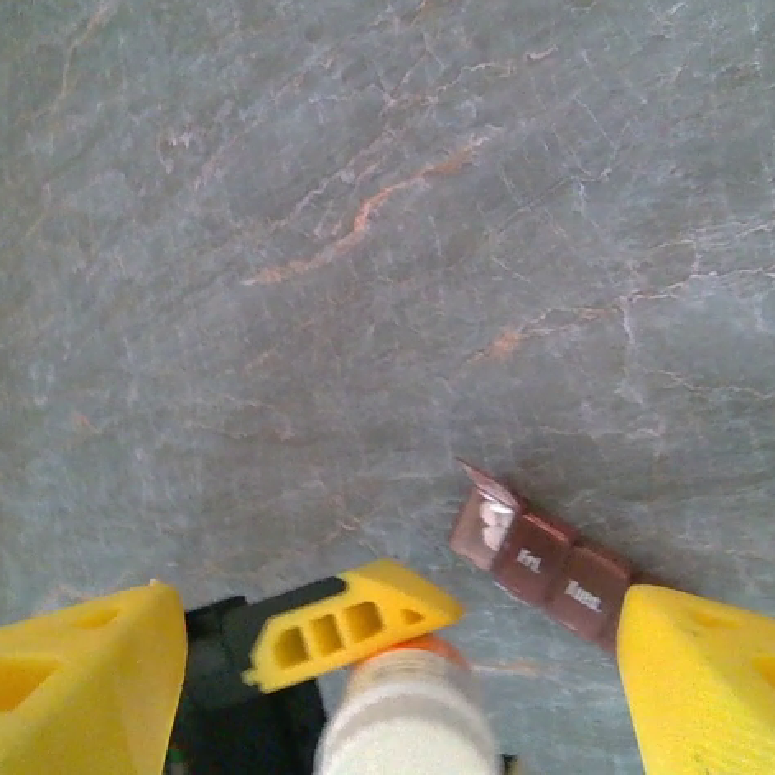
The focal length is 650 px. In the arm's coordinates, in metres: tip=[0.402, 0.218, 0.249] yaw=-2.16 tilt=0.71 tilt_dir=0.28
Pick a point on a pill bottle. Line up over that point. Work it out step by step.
Pill bottle: at (410, 718)
Spot straight below the gripper: (684, 444)
Offset right in the image ~ -0.021 m
Offset up in the image ~ -0.038 m
Image right, in the arm's axes = (cos(yaw), sin(yaw)) = (cos(-2.16), sin(-2.16)) = (-0.556, -0.831)
Image up, in the arm's axes = (-sin(yaw), cos(yaw)) = (0.831, -0.556)
Move = offset right * image right + offset up * image up = -0.021 * (-0.556, -0.831) + (-0.038) * (0.831, -0.556) = (-0.020, 0.039) m
Target = tip + move = (0.402, 0.218) + (-0.020, 0.039) = (0.382, 0.257) m
Length of the move = sqrt((-0.020)**2 + 0.039**2) = 0.044 m
Lined up already (within 0.02 m)? 0.044 >= 0.02, so no
